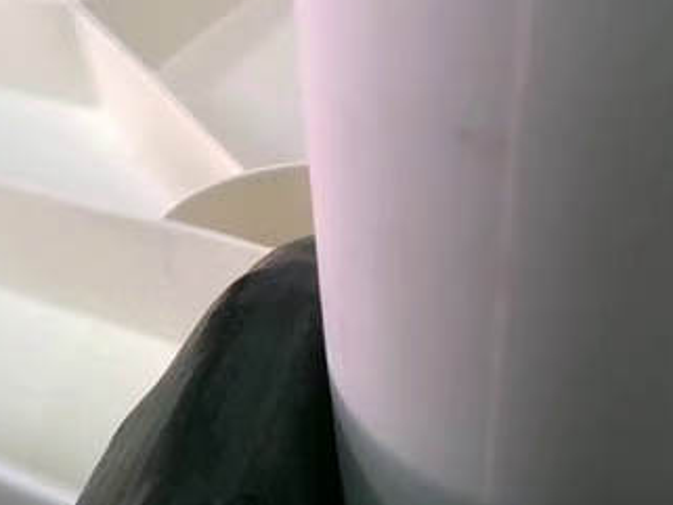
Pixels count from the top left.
[INFO] pixel (x=414, y=317) observed depth (m): 0.06
[INFO] pixel (x=481, y=371) distance to camera (m): 0.05
[INFO] pixel (x=212, y=357) depth estimate (m): 0.07
[INFO] direct distance pixel (x=212, y=357)–pixel (x=634, y=374) (m): 0.03
[INFO] range pixel (x=219, y=424) to pixel (x=481, y=371) (m): 0.02
